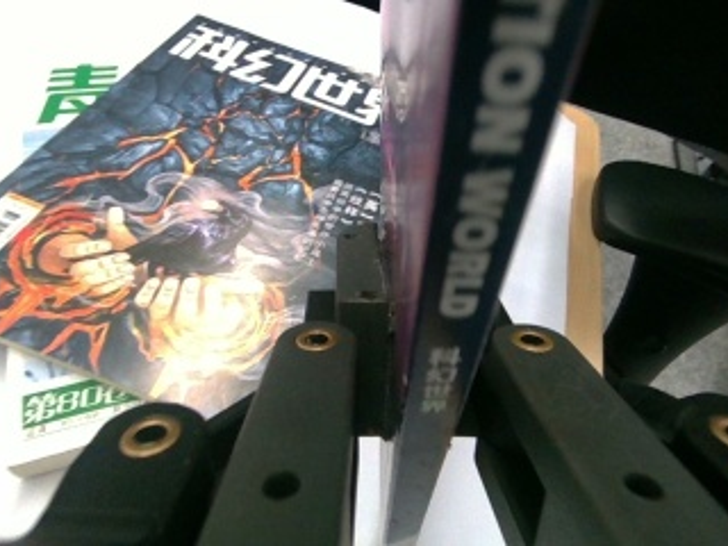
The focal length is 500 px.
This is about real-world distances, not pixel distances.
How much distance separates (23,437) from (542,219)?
0.307m

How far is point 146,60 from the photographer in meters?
0.315

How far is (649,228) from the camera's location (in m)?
0.344

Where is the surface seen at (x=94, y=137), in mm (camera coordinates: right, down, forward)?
(-147, -74, 268)

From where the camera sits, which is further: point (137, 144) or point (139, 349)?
point (137, 144)

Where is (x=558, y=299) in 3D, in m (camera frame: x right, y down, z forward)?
(0.117, 0.016, 0.297)

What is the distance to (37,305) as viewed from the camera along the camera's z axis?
20.7cm

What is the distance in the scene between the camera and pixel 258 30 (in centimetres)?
40.0

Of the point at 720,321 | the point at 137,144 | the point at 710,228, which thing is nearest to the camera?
the point at 137,144

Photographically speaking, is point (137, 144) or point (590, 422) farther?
point (137, 144)

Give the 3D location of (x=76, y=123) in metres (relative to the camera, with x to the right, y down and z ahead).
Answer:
(-0.160, -0.083, 0.272)

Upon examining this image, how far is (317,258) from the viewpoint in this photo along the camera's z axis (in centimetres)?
25.0

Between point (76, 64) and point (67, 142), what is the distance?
0.275ft

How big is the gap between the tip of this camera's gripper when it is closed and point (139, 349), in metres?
0.142

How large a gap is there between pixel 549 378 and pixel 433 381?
0.017 metres

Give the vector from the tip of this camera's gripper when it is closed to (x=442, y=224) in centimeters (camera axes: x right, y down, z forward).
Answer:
(-0.3, -0.6, -6.7)

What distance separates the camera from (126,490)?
0.051m

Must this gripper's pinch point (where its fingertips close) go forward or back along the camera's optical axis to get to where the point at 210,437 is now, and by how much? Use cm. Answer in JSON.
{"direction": "back", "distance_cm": 4.9}

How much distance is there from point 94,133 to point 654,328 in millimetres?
446

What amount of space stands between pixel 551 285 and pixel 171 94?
26.0 centimetres

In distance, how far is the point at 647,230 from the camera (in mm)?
343

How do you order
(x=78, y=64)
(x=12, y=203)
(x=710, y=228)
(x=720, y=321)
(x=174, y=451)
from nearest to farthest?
(x=174, y=451)
(x=12, y=203)
(x=78, y=64)
(x=710, y=228)
(x=720, y=321)

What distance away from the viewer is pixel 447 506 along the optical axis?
21.5cm

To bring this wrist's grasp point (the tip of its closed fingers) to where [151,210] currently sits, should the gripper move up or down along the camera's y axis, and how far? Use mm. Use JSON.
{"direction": "up", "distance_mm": 33}

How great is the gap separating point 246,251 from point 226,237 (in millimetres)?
13

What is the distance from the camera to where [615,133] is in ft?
5.316

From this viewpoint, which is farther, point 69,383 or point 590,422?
point 69,383
